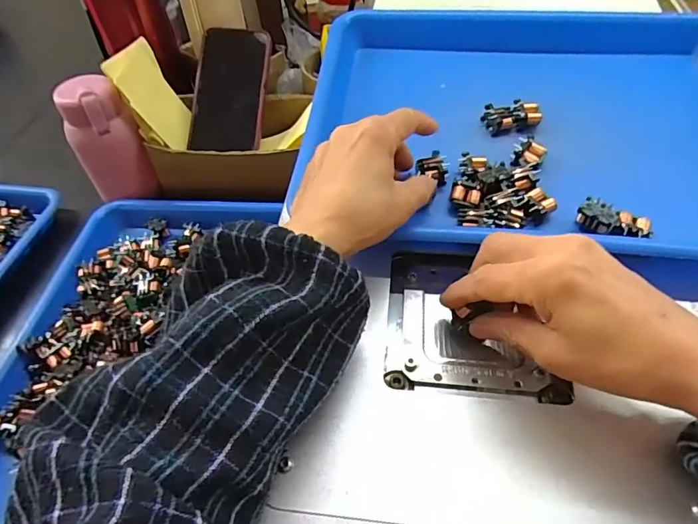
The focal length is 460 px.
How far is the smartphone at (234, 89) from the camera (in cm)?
52.0
